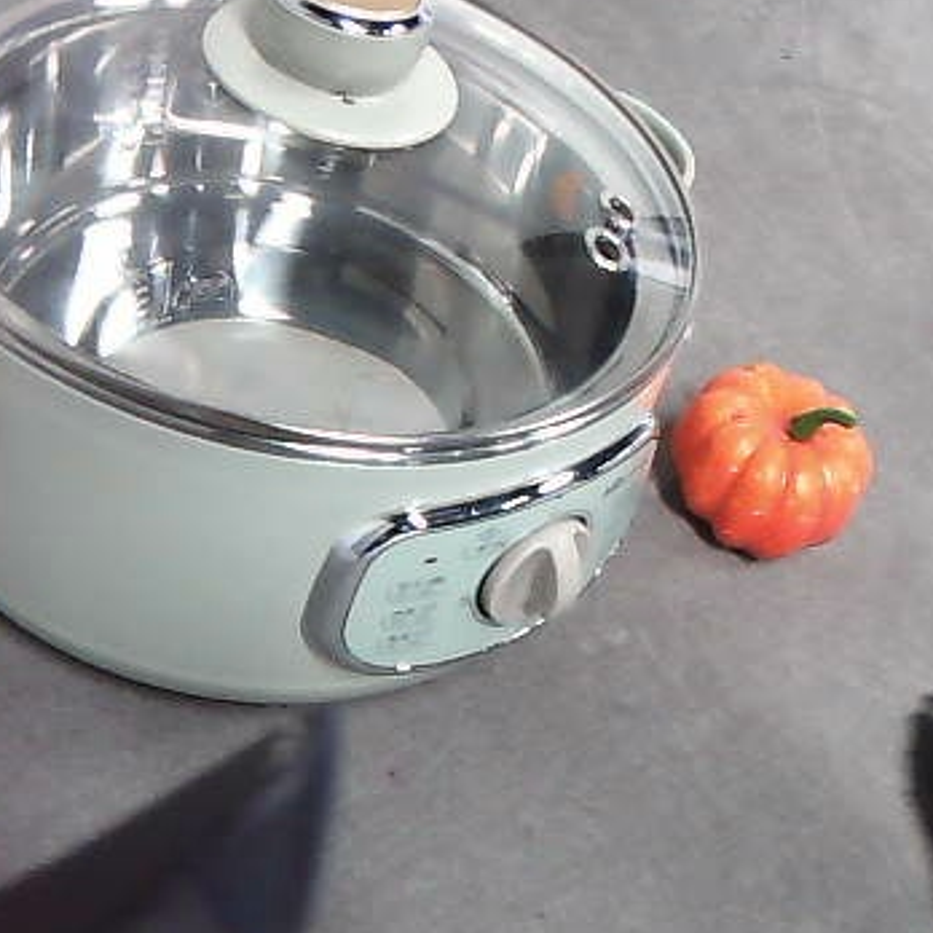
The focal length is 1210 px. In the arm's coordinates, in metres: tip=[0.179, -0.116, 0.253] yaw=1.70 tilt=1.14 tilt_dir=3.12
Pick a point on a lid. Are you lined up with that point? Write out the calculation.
Lid: at (247, 178)
Spot straight below the gripper: below the image
Error right in the image ≈ -0.090 m
Error up in the image ≈ 0.315 m
Image right, in the arm's axes = (cos(yaw), sin(yaw)) = (cos(1.70), sin(1.70)) = (-0.129, 0.992)
Image up, in the arm's axes = (-sin(yaw), cos(yaw)) = (-0.992, -0.129)
Move = error right · image right + error up · image up = -0.090 · (-0.129, 0.992) + 0.315 · (-0.992, -0.129) = (-0.301, -0.130) m
Target = tip + move = (0.179, -0.116) + (-0.301, -0.130) = (-0.122, -0.246) m
Distance to move = √((-0.301)² + (-0.130)²) = 0.328 m
Lined up (within 0.02 m)? 0.328 ≥ 0.02, so no
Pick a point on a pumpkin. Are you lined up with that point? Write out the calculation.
Pumpkin: at (773, 451)
Spot straight below the gripper: below the image
Error right in the image ≈ 0.126 m
Error up in the image ≈ 0.274 m
Image right, in the arm's axes = (cos(yaw), sin(yaw)) = (cos(1.70), sin(1.70)) = (-0.129, 0.992)
Image up, in the arm's axes = (-sin(yaw), cos(yaw)) = (-0.992, -0.129)
Move = error right · image right + error up · image up = 0.126 · (-0.129, 0.992) + 0.274 · (-0.992, -0.129) = (-0.288, 0.090) m
Target = tip + move = (0.179, -0.116) + (-0.288, 0.090) = (-0.109, -0.026) m
Distance to move = √((-0.288)² + 0.090²) = 0.302 m
Lined up (within 0.02 m)? 0.302 ≥ 0.02, so no
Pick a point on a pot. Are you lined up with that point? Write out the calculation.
Pot: at (272, 272)
Spot straight below the gripper: below the image
Error right in the image ≈ -0.078 m
Error up in the image ≈ 0.317 m
Image right, in the arm's axes = (cos(yaw), sin(yaw)) = (cos(1.70), sin(1.70)) = (-0.129, 0.992)
Image up, in the arm's axes = (-sin(yaw), cos(yaw)) = (-0.992, -0.129)
Move = error right · image right + error up · image up = -0.078 · (-0.129, 0.992) + 0.317 · (-0.992, -0.129) = (-0.304, -0.118) m
Target = tip + move = (0.179, -0.116) + (-0.304, -0.118) = (-0.125, -0.234) m
Distance to move = √((-0.304)² + (-0.118)²) = 0.326 m
Lined up (within 0.02 m)? 0.326 ≥ 0.02, so no
